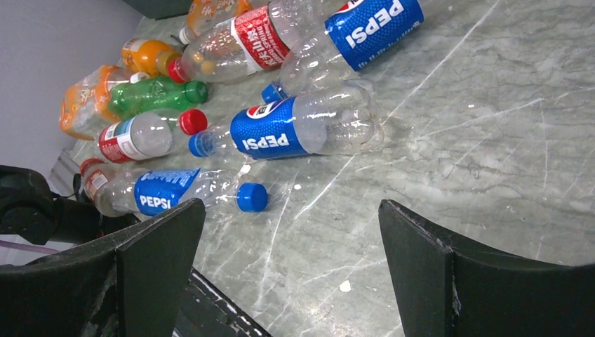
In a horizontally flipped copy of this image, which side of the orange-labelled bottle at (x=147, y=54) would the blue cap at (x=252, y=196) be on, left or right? left
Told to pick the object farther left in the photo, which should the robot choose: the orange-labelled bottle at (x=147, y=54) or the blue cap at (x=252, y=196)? the orange-labelled bottle
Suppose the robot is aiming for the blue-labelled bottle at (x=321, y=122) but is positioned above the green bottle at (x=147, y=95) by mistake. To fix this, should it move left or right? right
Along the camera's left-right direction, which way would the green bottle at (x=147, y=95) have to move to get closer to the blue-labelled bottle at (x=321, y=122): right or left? right
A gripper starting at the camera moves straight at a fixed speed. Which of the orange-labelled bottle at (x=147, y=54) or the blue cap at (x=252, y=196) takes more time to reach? the orange-labelled bottle
